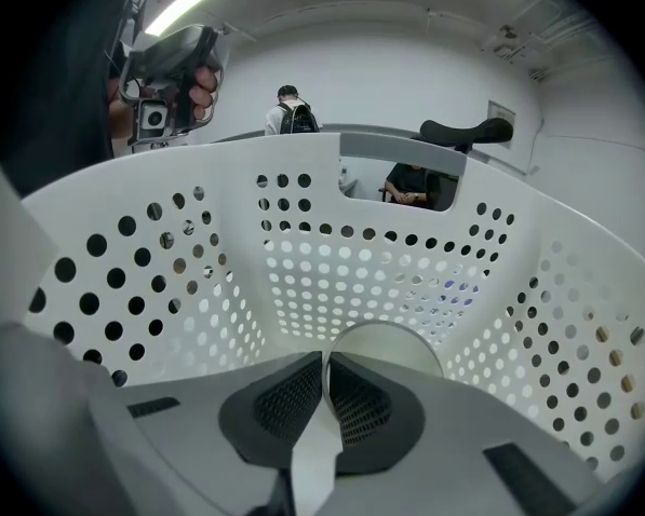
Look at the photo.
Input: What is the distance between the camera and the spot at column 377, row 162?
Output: 2.08 m
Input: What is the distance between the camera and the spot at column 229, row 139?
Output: 2.31 m
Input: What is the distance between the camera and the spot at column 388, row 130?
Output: 1.81 m
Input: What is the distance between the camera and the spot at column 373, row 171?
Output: 2.16 m
